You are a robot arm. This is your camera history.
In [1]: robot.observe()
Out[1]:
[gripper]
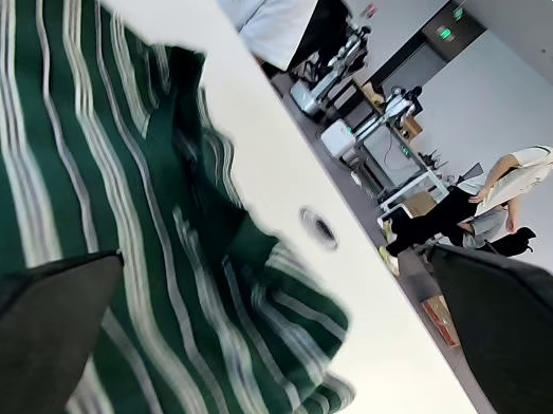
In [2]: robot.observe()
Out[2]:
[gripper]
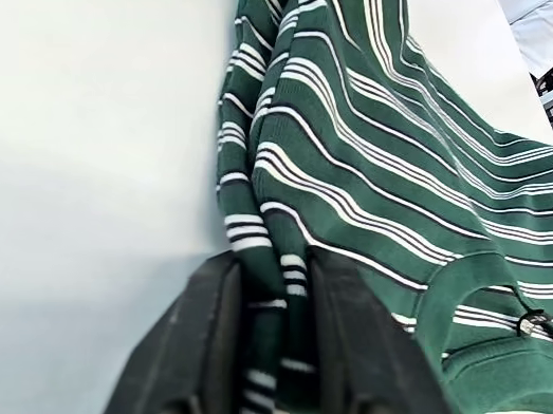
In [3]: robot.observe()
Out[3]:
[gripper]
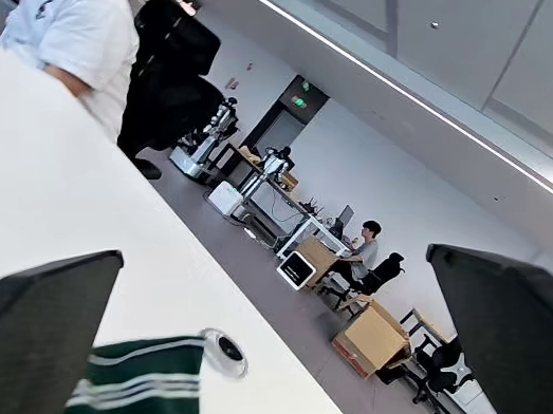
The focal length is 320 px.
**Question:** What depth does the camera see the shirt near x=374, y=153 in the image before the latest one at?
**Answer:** about 140 mm

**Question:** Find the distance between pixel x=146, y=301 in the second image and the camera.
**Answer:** about 83 mm

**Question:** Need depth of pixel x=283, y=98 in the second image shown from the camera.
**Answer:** about 104 mm

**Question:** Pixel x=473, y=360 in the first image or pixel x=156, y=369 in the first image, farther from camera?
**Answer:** pixel x=156, y=369 in the first image

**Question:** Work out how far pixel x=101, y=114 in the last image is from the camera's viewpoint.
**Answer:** about 965 mm

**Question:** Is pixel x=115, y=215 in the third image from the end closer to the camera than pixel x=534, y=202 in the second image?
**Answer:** yes

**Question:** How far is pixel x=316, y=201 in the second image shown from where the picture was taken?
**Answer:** about 105 mm

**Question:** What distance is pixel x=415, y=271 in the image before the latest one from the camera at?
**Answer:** about 124 mm

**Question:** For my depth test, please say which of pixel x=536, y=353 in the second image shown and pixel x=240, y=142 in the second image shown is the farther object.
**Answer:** pixel x=536, y=353 in the second image shown

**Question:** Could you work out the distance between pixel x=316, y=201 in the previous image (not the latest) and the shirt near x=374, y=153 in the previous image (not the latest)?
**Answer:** about 51 mm

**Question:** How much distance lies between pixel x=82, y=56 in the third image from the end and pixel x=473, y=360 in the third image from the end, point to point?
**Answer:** about 269 mm

